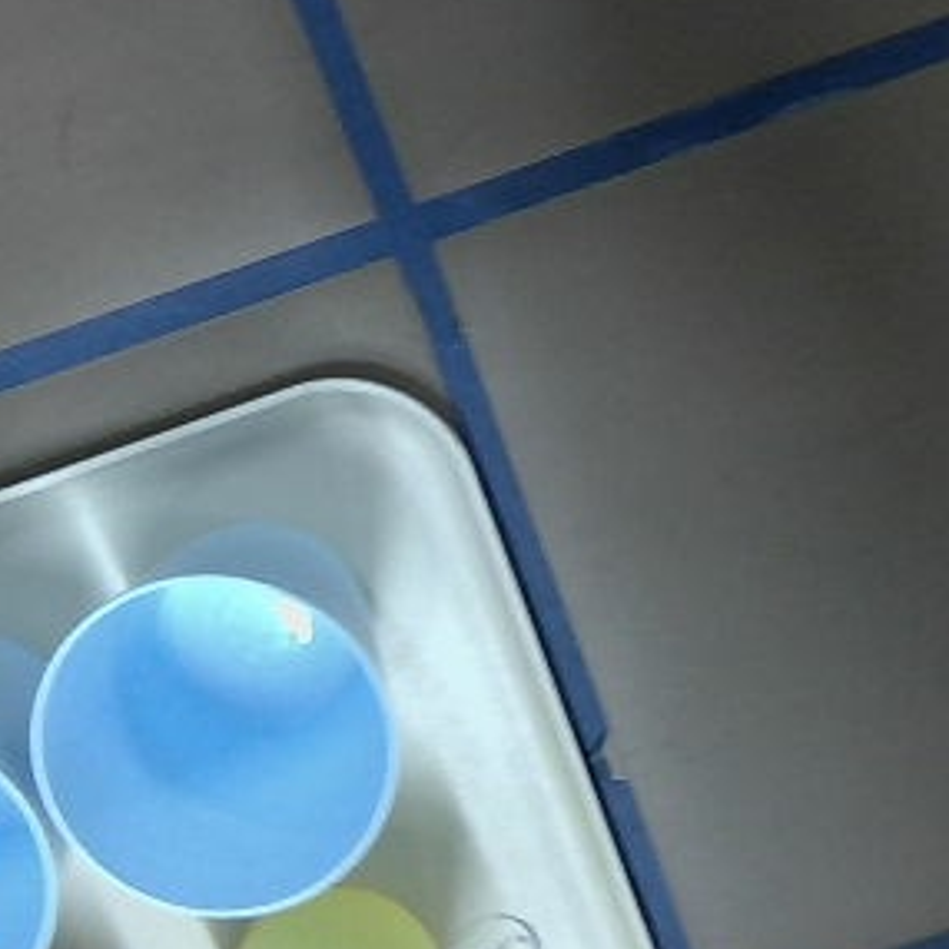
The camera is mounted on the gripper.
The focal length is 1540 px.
Operator: Does the width of the cup at pixel (214,728) exceed 2 in? Return a boolean.
Robot: True
